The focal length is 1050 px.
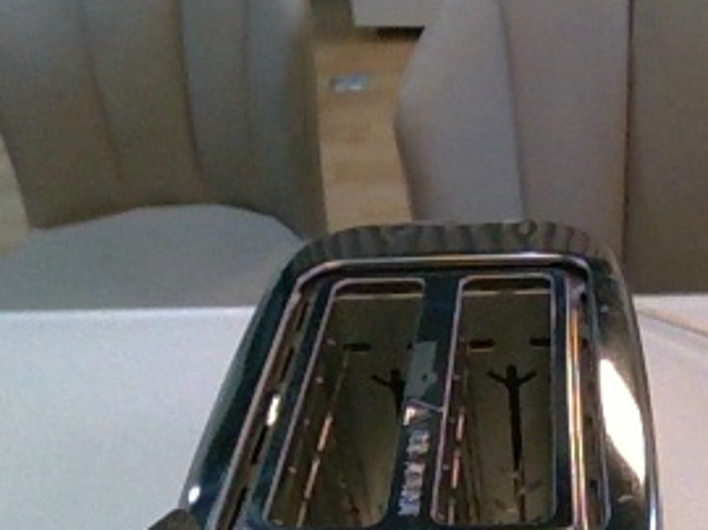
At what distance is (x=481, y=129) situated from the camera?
3.578ft

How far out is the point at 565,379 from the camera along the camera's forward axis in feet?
1.198

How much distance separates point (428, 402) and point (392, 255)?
9.8 cm

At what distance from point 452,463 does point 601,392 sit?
5.9 centimetres

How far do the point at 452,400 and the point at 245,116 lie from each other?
1.159 metres

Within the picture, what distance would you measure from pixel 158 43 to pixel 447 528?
1.285 meters

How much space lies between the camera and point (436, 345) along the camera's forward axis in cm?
40.0

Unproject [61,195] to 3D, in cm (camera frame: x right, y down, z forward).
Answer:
(-40.5, -9.6, 158.5)

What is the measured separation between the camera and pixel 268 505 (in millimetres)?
332

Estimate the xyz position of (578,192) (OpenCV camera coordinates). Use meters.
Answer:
(0.249, -0.081, 1.146)

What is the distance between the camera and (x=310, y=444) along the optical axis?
37.4 centimetres

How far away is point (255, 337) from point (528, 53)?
0.764 metres

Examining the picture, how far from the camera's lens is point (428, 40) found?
42.55 inches

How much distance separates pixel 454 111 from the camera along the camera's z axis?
1066mm

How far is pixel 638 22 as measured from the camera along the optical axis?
1.085 meters

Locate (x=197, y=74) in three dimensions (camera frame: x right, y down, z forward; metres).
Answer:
(-0.206, -0.259, 1.507)

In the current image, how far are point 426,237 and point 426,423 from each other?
122 millimetres

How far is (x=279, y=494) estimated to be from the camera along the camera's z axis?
13.31 inches
